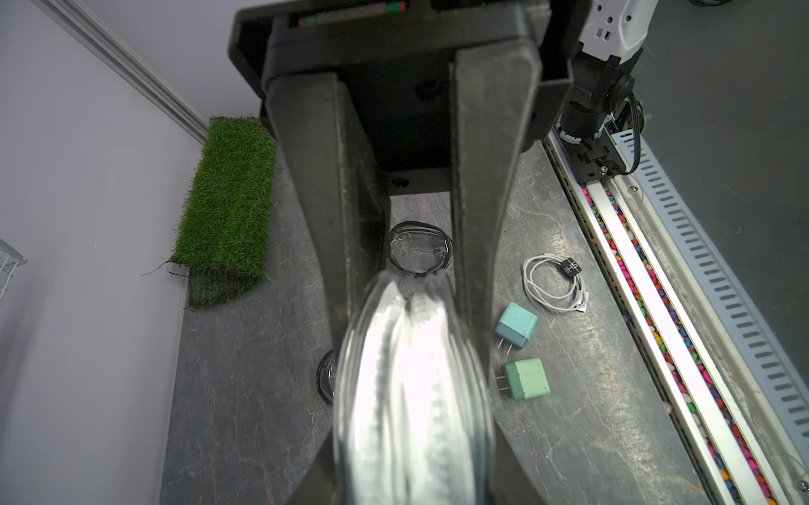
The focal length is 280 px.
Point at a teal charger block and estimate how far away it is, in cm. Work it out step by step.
Position in the image: (518, 321)
Endpoints: (507, 341), (525, 309)
Span in the image = √((525 - 507)² + (341 - 309)²) = 37 px
Real span ≈ 4.7 cm
Depth = focal length · real span / span in the image = 280 · 4.7 / 37 = 35.6 cm
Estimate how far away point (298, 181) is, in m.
0.08
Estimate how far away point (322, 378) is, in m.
0.43
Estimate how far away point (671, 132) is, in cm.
45.1
